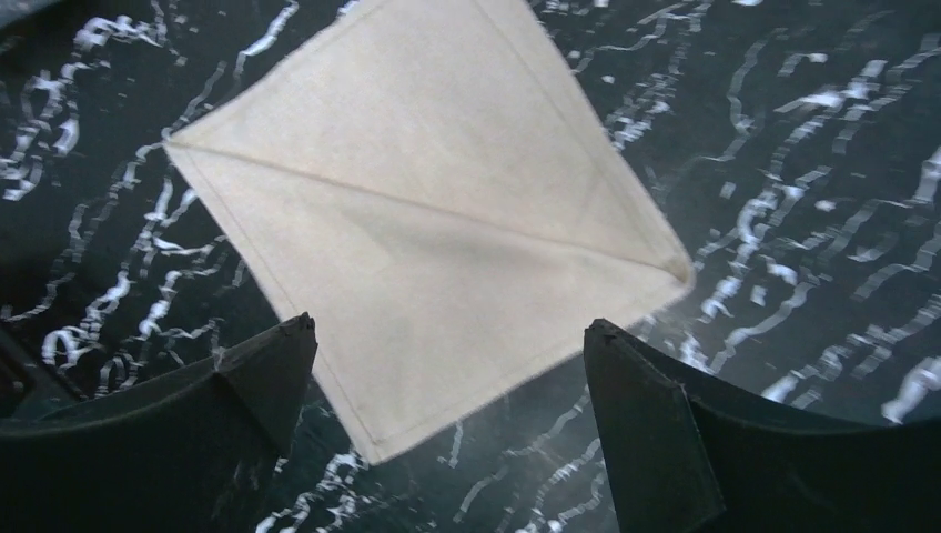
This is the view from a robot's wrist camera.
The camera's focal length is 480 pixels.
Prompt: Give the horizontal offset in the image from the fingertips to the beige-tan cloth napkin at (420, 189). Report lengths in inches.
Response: left: 0.9 inches

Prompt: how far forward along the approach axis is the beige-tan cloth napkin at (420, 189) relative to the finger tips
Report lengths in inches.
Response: 6.4 inches

